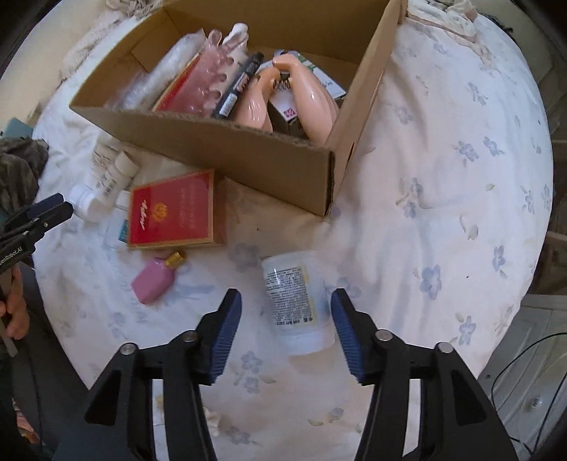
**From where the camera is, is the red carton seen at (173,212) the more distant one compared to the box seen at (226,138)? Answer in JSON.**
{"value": true}

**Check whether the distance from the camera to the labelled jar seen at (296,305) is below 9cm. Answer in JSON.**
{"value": false}

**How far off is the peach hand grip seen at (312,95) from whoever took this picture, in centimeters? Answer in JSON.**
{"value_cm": 12}

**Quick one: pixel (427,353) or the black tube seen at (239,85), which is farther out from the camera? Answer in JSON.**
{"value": "black tube seen at (239,85)"}

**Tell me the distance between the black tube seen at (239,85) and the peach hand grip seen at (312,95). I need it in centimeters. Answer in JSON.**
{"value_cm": 5}

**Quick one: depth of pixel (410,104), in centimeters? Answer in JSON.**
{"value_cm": 15}

